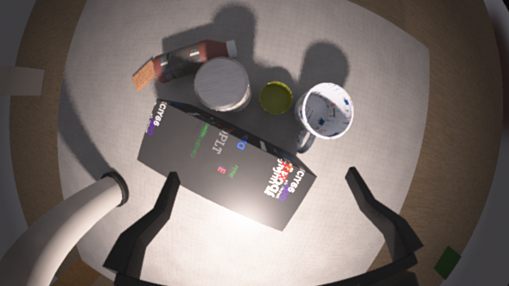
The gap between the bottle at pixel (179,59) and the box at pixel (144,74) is 0.6in.
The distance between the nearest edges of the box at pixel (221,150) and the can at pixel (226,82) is 0.6in.
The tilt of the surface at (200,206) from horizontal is 0 deg.
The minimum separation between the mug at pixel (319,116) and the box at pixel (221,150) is 0.4in.
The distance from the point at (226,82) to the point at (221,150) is 3.1in.
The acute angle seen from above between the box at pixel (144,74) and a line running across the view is 34 deg.
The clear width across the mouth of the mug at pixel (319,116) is 2.9in.
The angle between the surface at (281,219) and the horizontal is 0 deg.
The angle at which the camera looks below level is 82 deg.
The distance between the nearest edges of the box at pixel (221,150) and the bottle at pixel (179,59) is 1.9in.
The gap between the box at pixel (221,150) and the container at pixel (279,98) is 1.8in.
